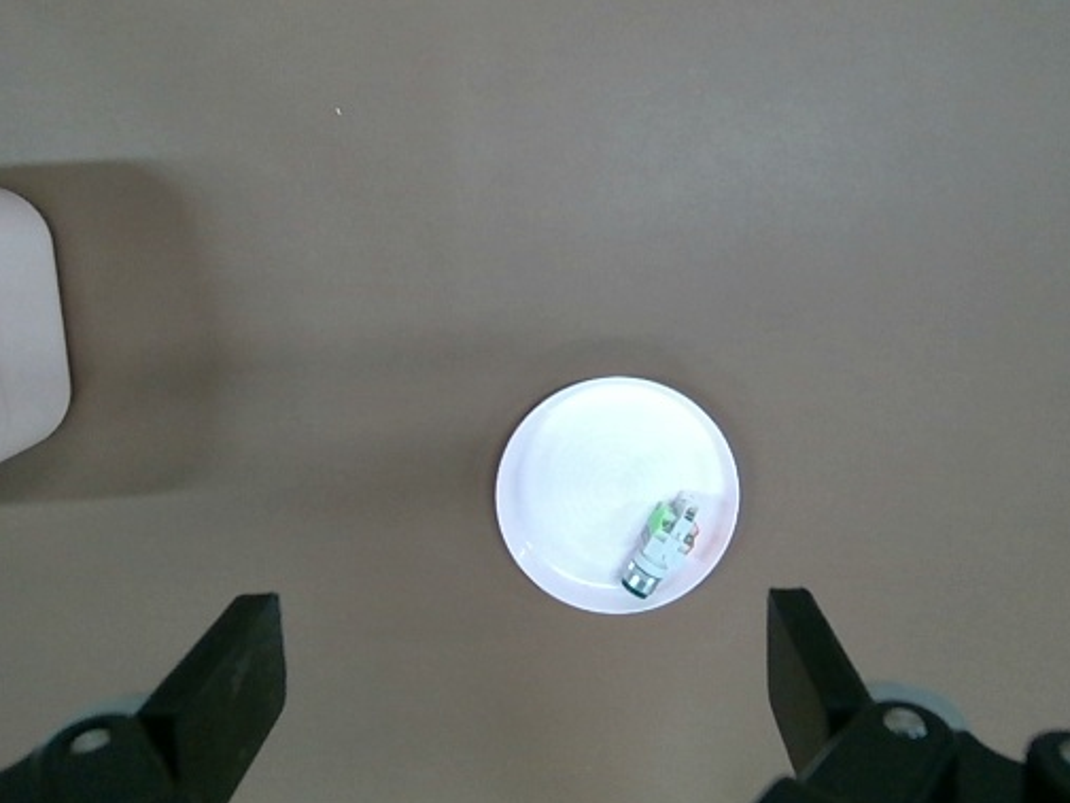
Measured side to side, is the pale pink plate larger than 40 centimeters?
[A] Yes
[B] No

[B]

